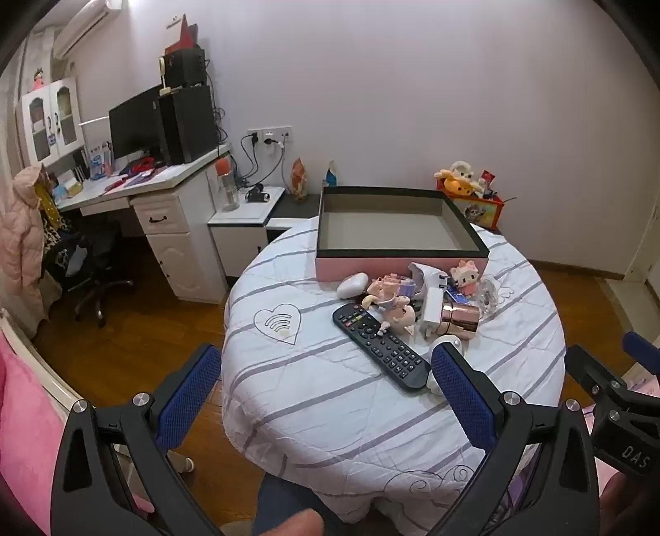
Operator: point (328, 419) further than 110 millimetres from cam
Robot: yep
Operator: the depth at the table located at (330, 421)?
Robot: about 229 millimetres
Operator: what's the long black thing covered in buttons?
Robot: A remote control
Operator: From the camera, how far is point (515, 314)?
Robot: about 315 millimetres
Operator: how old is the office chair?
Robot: Can't tell its age from a photo.
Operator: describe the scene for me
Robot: It's a lived-in room with a round table in the middle, covered by a white striped cloth and holding an open box and a cluster of small items. A white corner desk with a monitor and an office chair is at the back left, and there's pink bedding at the left edge. Black gripper jaws with blue ribbed pads show in the foreground.
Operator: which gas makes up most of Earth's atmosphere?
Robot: Nitrogen
Operator: i need the depth for point (449, 182)
Robot: about 1007 millimetres
